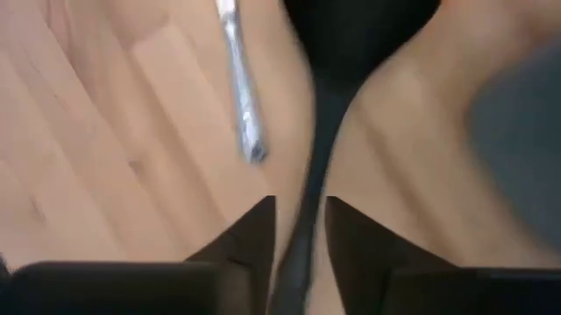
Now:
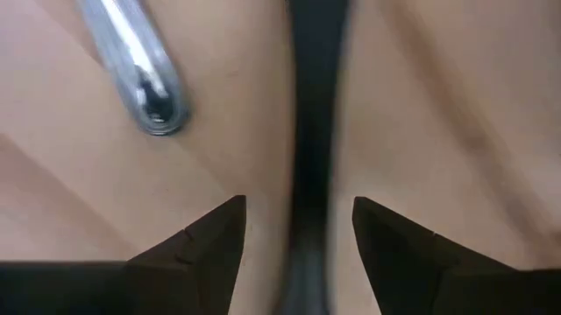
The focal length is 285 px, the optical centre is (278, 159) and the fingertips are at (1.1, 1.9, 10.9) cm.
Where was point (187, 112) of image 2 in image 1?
[265, 153]
